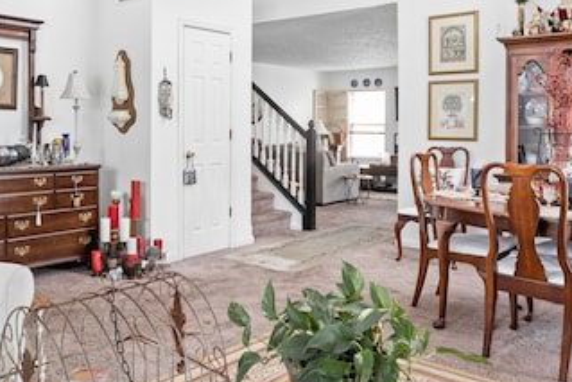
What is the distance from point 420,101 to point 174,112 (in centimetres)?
235

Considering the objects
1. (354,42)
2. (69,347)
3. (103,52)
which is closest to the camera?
(69,347)

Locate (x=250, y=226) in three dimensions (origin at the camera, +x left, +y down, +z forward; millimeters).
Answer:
(374, 340, 5688)

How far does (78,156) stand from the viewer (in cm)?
474

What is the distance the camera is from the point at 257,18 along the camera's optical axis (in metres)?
6.39

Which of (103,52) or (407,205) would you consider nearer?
(103,52)

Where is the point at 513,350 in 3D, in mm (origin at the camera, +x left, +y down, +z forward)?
(-1147, 795, 3131)

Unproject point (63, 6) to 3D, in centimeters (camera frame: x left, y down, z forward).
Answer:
(191, -158, 450)

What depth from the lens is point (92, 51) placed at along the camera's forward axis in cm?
477

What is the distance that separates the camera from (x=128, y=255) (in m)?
4.28

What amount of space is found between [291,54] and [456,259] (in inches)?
246

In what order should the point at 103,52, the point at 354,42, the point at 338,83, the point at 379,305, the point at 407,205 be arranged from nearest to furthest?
1. the point at 379,305
2. the point at 103,52
3. the point at 407,205
4. the point at 354,42
5. the point at 338,83

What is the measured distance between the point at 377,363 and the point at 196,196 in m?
3.83

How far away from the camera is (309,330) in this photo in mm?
1361

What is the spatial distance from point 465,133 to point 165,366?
3.57m

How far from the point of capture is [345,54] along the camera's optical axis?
9.01 metres

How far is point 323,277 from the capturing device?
14.4 ft

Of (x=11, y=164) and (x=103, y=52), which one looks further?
(x=103, y=52)

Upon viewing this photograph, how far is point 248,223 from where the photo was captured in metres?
5.63

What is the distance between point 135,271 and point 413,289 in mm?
2044

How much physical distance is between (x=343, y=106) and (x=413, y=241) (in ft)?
21.4

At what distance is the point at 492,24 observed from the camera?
193 inches

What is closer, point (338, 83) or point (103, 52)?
point (103, 52)
